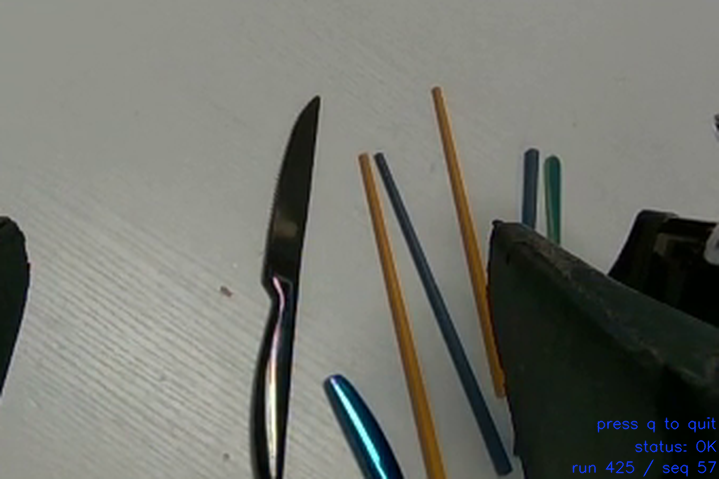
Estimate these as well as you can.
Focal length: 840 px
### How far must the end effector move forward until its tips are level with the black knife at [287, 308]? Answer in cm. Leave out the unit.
13

